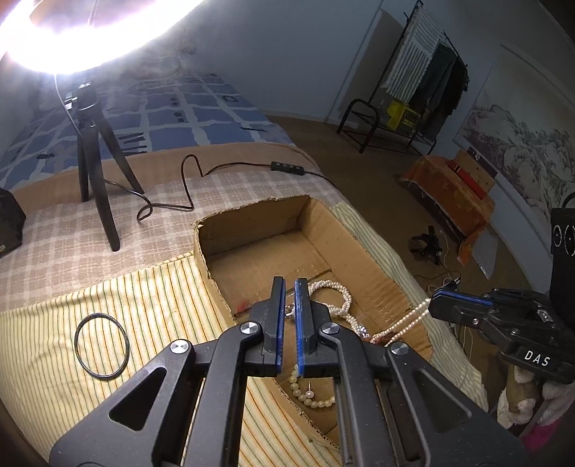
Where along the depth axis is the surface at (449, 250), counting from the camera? 1115 millimetres
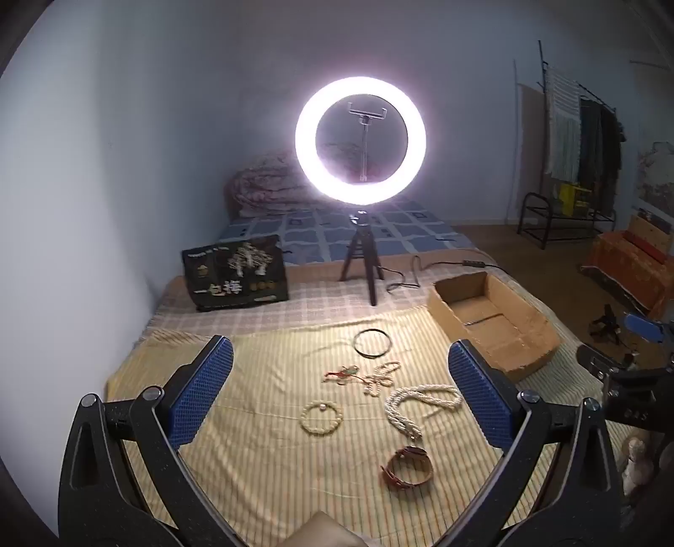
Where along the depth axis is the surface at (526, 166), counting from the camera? 1721 millimetres
